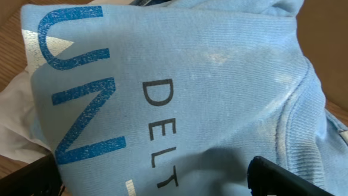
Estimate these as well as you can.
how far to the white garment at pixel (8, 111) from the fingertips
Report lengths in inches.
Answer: About 7.4in.
